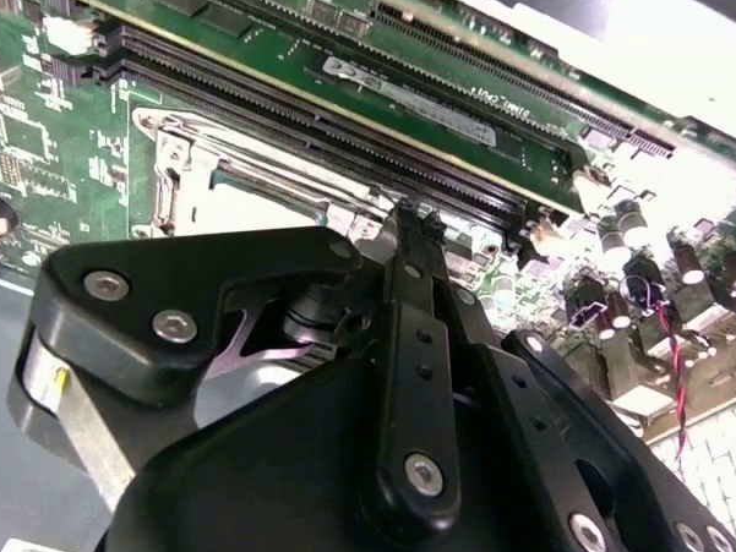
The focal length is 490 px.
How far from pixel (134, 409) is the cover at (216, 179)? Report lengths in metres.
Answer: 0.112 metres
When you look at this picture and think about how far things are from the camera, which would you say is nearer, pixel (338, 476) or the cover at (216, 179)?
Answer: pixel (338, 476)
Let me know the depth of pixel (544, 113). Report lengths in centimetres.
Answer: 13.6 centimetres
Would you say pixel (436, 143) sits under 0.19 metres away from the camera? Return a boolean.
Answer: true
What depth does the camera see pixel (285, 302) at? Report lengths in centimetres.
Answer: 10.9 centimetres
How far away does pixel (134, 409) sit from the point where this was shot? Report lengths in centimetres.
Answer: 7.0 centimetres
